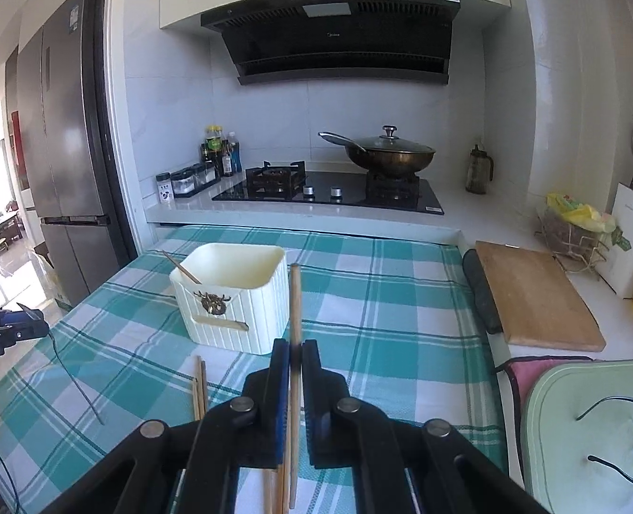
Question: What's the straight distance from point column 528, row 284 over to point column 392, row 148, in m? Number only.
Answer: 0.571

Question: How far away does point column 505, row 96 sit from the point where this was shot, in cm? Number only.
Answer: 75.0

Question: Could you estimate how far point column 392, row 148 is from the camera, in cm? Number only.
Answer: 83.1

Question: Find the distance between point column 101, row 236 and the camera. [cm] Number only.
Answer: 96.7

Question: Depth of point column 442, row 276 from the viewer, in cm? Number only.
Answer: 60.4

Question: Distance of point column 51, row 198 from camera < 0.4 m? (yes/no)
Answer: No

